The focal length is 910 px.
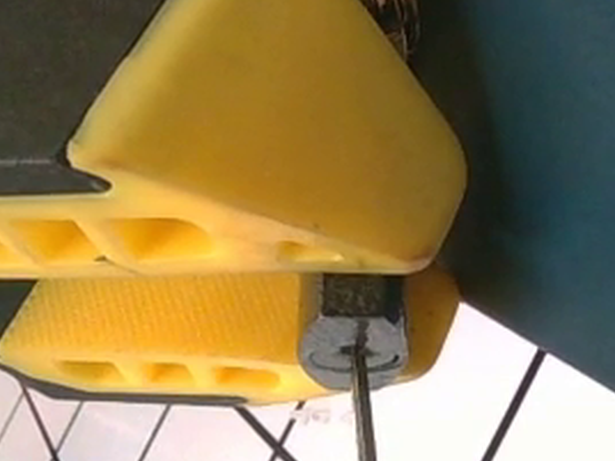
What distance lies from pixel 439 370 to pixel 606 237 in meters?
0.214

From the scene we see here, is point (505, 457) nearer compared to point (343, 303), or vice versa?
point (343, 303)

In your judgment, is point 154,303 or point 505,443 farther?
point 505,443

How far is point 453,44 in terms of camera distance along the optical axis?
0.334 feet

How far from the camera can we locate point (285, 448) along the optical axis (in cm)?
34.2

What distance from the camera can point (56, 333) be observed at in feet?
0.433

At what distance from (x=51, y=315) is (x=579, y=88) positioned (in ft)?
0.279

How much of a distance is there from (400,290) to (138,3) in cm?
4.0

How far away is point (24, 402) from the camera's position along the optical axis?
23.46 inches

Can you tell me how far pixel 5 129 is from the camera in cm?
8.2

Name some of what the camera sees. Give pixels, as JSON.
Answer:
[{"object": "thin key", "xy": [366, 436]}]

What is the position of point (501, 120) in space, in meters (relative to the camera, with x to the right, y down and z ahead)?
(0.021, -0.012, 0.096)

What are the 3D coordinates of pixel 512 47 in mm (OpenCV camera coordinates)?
(21, -18, 89)

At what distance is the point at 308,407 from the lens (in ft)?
1.121

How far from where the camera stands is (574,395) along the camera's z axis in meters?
0.243

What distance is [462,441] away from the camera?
0.271 m

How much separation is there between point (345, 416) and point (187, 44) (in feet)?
0.825

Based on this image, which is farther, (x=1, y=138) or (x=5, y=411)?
(x=5, y=411)
